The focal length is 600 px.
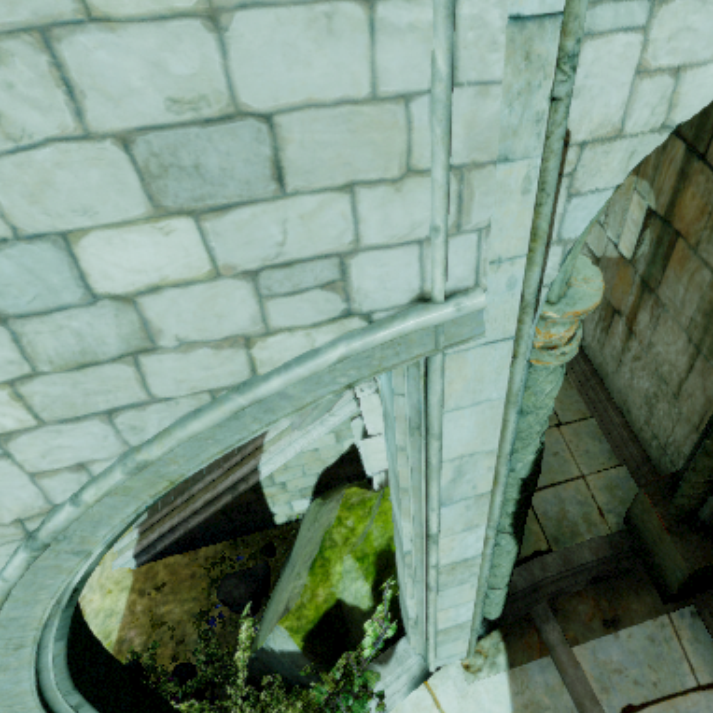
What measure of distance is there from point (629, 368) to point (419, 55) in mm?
7063

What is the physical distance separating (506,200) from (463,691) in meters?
6.19

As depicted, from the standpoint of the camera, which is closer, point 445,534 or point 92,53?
point 92,53

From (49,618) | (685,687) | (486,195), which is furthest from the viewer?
(685,687)

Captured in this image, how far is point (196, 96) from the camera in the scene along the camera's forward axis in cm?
165

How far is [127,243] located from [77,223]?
0.50 ft

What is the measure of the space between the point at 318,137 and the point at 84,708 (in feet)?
17.1

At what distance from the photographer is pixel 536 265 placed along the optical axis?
240 cm

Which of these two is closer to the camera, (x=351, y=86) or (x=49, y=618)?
(x=351, y=86)

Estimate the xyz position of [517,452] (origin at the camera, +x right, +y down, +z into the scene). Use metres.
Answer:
(1.17, 0.66, 4.28)

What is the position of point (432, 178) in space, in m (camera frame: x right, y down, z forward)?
(0.27, -0.62, 1.99)

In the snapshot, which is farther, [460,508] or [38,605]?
[460,508]

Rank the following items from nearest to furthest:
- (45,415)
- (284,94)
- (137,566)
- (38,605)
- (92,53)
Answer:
(92,53), (284,94), (45,415), (38,605), (137,566)

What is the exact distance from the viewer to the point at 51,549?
3275 millimetres

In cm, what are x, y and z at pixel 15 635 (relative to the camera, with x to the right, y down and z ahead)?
(-184, 149, 389)

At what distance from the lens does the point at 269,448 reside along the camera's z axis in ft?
33.6

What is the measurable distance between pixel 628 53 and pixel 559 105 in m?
0.28

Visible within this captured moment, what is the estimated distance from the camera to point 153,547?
37.7ft

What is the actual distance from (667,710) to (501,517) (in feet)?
10.7

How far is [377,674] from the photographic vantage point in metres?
6.65

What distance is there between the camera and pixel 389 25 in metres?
1.57

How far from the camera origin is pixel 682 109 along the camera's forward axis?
1.95 m

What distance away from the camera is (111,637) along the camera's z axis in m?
11.1
